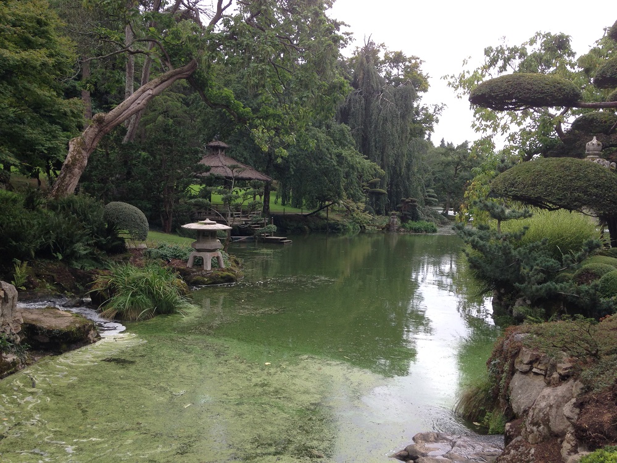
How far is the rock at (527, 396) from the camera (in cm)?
348.4
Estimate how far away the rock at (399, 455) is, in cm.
344.7
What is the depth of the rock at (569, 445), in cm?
257.8
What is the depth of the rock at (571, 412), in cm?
277.9
